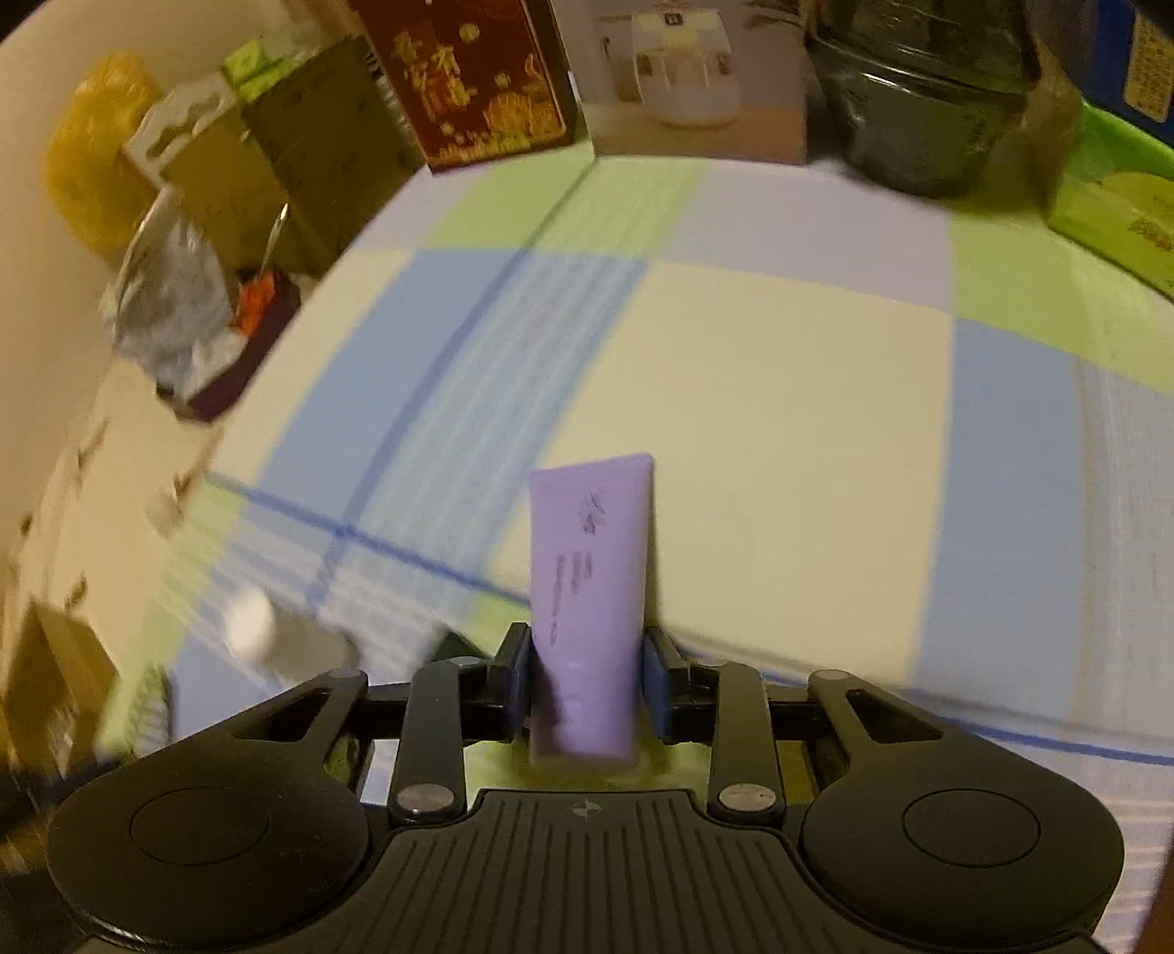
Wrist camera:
If a divider were set up midway between the purple tube and the white bottle at 249,624, which compartment would the white bottle at 249,624 end up in, from the camera's view: left or right?
left
Relative to the white bottle at 249,624, is steering to the right a move toward or away from it?
away from
